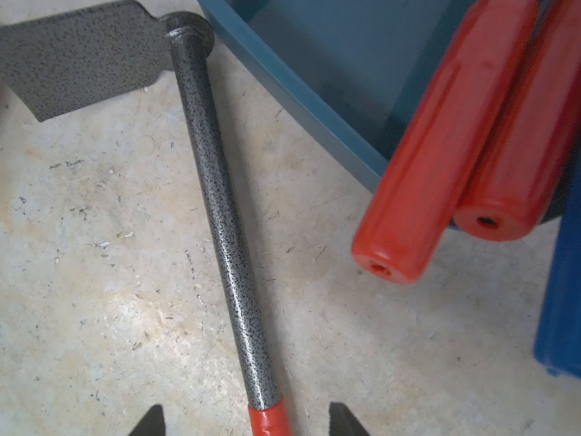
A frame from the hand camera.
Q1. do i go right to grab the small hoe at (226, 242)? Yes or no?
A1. No

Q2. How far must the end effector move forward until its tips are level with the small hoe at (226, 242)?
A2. 0.095 m

